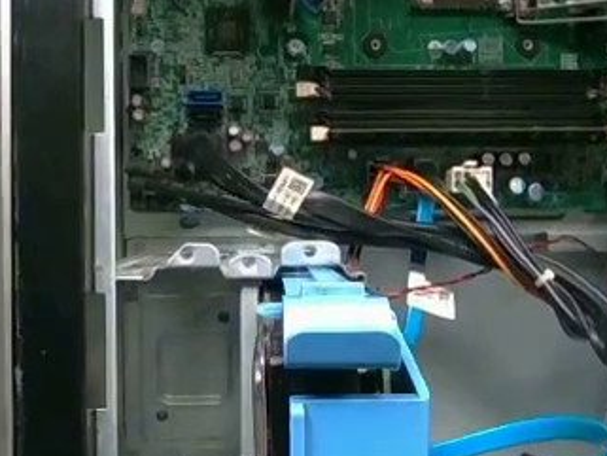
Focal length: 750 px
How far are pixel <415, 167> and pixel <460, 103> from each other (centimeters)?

4.3 centimeters

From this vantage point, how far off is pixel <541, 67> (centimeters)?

36.8 centimeters

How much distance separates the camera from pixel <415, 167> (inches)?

13.5 inches

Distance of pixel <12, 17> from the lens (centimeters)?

19.7 centimeters

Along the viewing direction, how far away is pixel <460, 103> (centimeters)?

35.8 centimeters

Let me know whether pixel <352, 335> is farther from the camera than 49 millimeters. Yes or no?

yes

